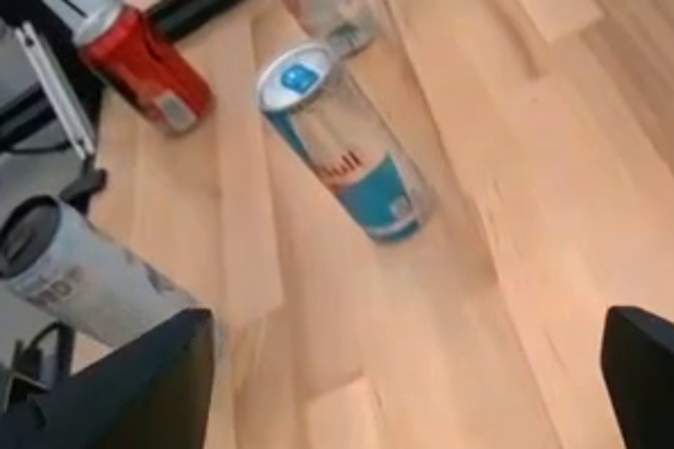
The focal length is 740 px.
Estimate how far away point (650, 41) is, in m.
0.466
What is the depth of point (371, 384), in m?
0.419
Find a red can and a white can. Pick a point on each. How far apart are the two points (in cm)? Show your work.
Red can: at (123, 46), depth ≈ 59.5 cm
White can: at (64, 268), depth ≈ 39.0 cm
Offset in the image plane ≈ 16.7 cm
Depth offset = 59.5 - 39.0 = 20.5 cm
Straight-line distance = sqrt(offset in the image plane^2 + depth offset^2) = sqrt(16.7^2 + 20.5^2) = 26.4 cm
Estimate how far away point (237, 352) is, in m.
0.483
